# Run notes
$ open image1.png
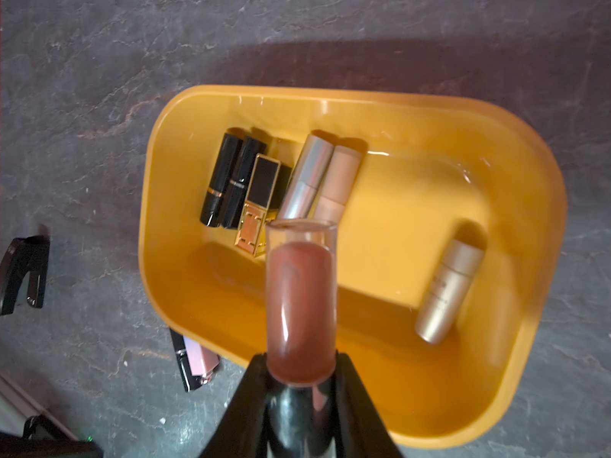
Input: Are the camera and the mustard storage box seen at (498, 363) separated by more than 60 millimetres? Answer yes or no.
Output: yes
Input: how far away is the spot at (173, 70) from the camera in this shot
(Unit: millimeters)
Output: about 258 millimetres
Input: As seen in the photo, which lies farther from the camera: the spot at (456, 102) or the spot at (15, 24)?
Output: the spot at (15, 24)
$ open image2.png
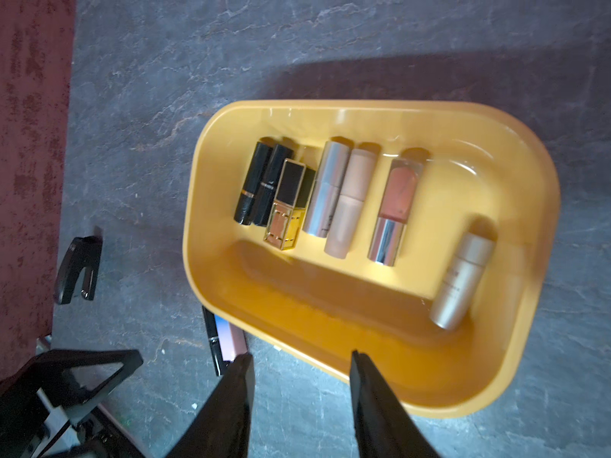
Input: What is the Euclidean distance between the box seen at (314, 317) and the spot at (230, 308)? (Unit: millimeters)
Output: about 73 millimetres
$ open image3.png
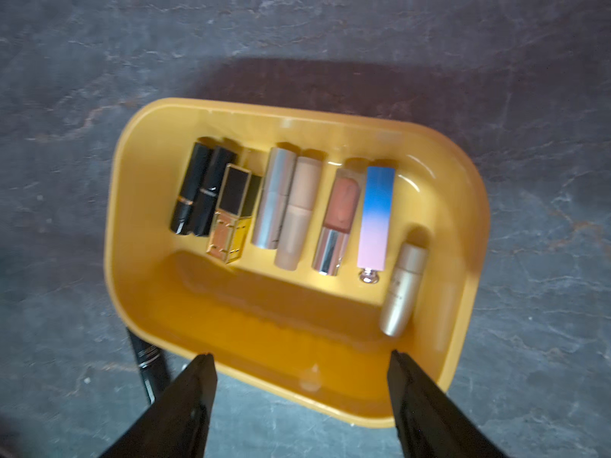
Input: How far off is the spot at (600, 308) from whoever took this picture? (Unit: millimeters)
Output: about 178 millimetres
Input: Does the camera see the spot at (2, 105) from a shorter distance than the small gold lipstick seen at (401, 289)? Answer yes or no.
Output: no
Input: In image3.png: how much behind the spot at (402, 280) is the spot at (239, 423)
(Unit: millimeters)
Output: about 67 millimetres
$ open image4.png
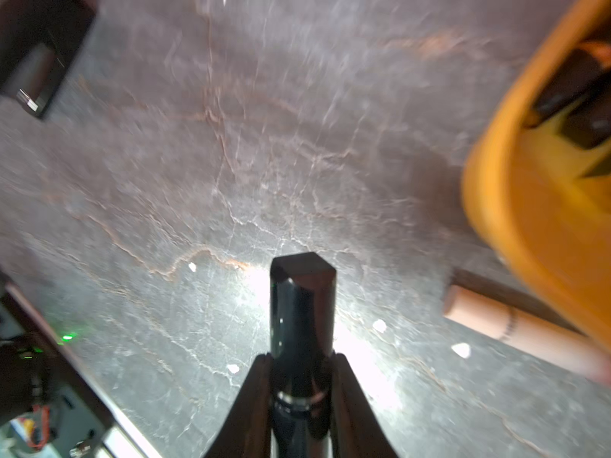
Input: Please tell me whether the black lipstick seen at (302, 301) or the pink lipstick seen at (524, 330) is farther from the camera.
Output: the pink lipstick
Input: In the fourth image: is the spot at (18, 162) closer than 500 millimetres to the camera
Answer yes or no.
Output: yes
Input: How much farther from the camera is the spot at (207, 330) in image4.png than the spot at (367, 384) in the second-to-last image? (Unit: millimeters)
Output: 28 millimetres
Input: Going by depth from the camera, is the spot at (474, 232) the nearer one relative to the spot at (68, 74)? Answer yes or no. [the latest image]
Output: yes
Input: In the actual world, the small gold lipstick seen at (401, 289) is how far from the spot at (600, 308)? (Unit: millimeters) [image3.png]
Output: about 129 millimetres
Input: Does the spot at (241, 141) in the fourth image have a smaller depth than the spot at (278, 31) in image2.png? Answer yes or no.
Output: yes
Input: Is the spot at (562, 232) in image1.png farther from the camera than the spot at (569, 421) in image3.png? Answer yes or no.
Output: no
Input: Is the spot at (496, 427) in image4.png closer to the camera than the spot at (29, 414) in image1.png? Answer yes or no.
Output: yes
